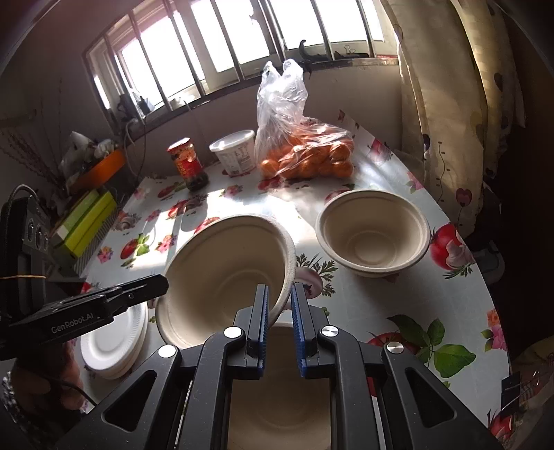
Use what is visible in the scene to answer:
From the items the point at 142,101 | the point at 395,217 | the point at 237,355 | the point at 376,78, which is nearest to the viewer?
the point at 237,355

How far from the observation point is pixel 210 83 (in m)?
0.57

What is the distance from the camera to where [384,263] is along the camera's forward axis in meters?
0.23

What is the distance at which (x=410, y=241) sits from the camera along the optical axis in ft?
0.70

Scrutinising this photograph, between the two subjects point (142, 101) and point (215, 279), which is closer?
point (215, 279)

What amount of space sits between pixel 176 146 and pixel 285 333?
485 mm

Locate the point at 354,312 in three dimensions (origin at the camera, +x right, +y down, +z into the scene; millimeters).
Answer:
(82, 82, 204)

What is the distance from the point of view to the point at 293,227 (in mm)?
323

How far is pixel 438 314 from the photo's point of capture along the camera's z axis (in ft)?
0.54

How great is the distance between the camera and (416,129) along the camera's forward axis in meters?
0.48

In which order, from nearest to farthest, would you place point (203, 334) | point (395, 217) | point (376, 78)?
point (203, 334)
point (395, 217)
point (376, 78)

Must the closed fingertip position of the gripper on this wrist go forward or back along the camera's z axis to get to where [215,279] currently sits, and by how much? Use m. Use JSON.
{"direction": "forward", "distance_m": 0.071}

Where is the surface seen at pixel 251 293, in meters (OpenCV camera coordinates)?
(-0.023, 0.053, 0.188)

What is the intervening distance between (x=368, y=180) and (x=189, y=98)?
63.0 cm

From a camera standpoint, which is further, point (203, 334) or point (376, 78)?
point (376, 78)

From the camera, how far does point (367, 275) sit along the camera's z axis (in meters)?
0.19

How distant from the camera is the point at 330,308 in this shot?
21.5 cm

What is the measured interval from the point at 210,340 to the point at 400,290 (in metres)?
0.21

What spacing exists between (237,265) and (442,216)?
0.894ft

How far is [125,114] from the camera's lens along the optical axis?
601mm

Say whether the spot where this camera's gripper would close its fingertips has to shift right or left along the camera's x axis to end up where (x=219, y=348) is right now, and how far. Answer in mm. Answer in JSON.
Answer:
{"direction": "left", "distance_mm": 22}

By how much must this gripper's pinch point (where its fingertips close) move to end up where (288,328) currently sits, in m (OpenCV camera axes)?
(0.009, 0.041, 0.036)

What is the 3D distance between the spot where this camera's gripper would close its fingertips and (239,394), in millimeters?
96

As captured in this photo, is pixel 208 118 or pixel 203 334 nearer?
pixel 203 334

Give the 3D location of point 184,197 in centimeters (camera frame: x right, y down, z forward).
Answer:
(-24.9, -10.0, 52.9)

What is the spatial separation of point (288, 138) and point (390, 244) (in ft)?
0.94

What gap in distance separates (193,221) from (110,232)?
0.31 m
